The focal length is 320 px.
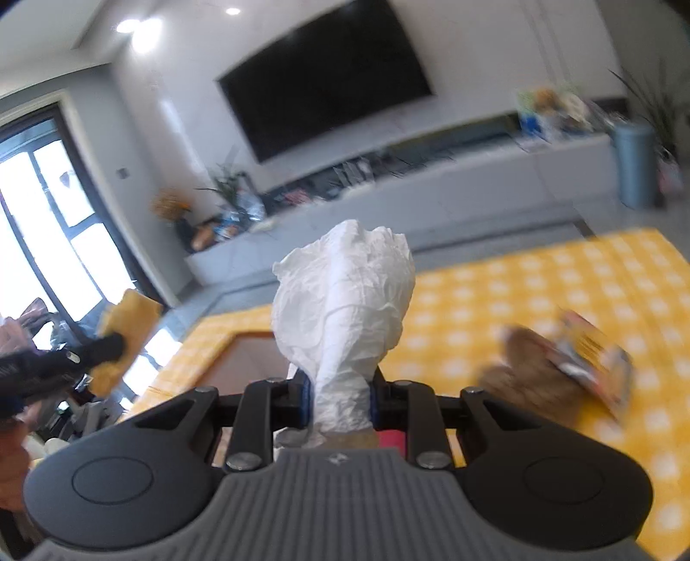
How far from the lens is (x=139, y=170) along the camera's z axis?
2.213 meters

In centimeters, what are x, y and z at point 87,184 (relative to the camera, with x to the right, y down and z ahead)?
(-214.0, -89.5, 201.6)

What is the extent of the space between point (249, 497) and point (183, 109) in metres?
2.570

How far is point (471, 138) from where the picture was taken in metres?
1.529

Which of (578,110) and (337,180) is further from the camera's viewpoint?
(337,180)

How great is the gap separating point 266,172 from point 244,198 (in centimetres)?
25.7

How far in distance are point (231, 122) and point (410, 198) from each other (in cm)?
130.0

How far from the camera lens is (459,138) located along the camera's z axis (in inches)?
61.15

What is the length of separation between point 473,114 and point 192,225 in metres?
2.225

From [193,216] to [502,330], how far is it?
2.622 m

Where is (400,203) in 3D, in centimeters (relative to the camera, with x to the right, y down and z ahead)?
(32.0, -45.5, 163.9)

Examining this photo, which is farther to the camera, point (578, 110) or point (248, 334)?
point (578, 110)

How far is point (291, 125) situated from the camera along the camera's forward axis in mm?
1705

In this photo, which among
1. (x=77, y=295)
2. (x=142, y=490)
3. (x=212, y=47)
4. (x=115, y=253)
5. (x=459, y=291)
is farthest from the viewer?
(x=115, y=253)

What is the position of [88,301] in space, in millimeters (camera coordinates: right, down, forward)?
(-2241, 98, 2246)

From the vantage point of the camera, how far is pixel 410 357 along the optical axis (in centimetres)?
43.3

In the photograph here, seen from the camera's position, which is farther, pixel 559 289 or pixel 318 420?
pixel 559 289

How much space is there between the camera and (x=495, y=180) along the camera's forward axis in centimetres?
139.1

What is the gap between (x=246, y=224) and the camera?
215.0cm

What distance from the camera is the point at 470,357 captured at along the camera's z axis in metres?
0.382

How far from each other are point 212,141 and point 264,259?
94.2 centimetres

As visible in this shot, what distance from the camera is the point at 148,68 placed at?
1.756m

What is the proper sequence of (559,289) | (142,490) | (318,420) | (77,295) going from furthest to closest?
(77,295), (559,289), (318,420), (142,490)
